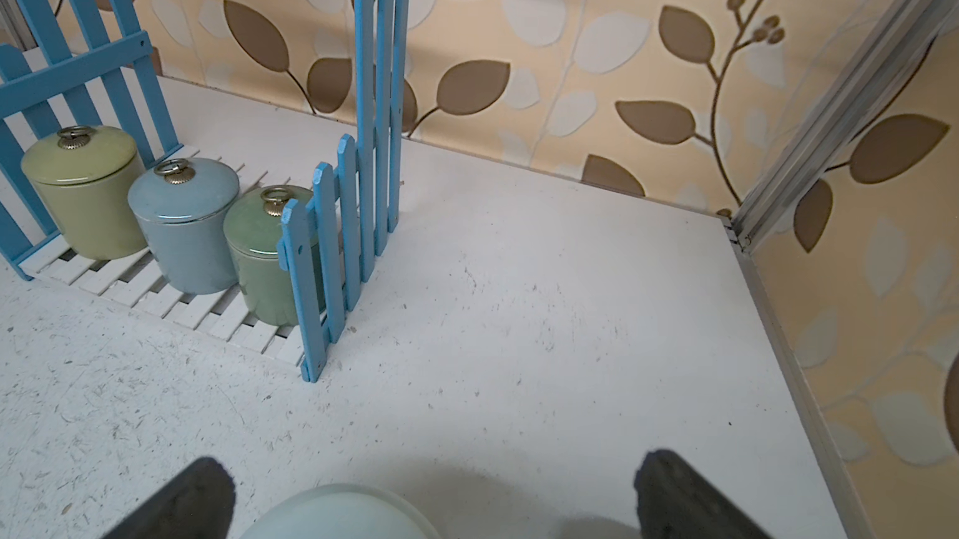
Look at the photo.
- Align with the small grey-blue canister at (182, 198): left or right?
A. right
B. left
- B
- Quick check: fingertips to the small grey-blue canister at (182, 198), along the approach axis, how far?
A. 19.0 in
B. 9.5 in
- B
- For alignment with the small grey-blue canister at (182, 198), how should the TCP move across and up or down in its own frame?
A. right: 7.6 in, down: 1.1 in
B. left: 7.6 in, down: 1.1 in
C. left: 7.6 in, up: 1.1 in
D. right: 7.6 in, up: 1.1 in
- B
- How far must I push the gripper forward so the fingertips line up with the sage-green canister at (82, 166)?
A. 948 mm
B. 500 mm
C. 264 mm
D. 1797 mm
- C
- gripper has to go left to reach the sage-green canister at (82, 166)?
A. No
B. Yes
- B
